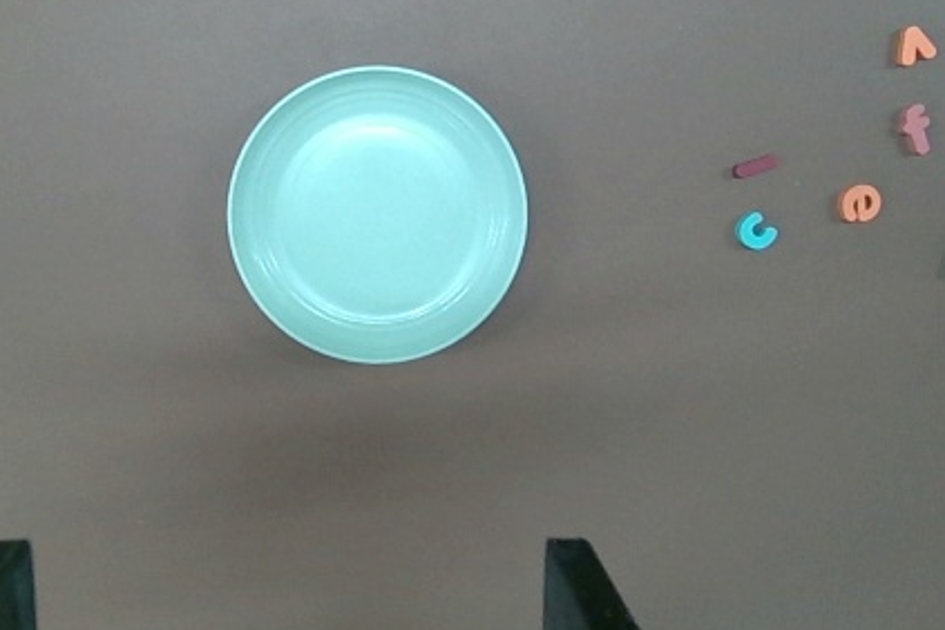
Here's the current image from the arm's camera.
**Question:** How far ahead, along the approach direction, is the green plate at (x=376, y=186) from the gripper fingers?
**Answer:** about 16.9 in

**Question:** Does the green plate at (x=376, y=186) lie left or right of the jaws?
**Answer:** right

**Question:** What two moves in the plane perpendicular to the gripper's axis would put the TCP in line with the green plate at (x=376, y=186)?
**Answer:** right: 1.2 in, then up: 2.2 in

